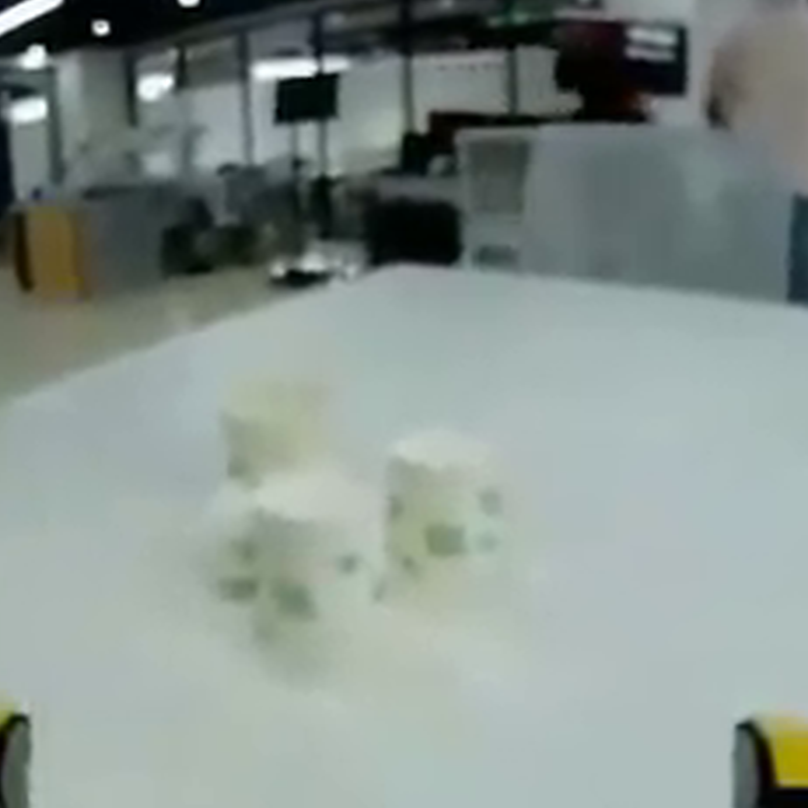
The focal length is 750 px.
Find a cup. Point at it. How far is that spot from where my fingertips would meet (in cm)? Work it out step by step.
Where the fingertips would meet: pixel (433, 704), depth ≈ 12.8 cm
Cup: pixel (278, 414), depth ≈ 41.4 cm
Ahead = object depth - fingertip depth = 41.4 - 12.8 = 28.6 cm
Right of the fingertips ≈ -6.4 cm
Down from the fingertips ≈ -4.8 cm
Straight-line distance = √(ahead² + right² + down²) = √(28.6² + (-6.4)² + (-4.8)²) = 29.7 cm
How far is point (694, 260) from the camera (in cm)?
104.5
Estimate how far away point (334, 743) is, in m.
0.281
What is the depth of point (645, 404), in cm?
62.4
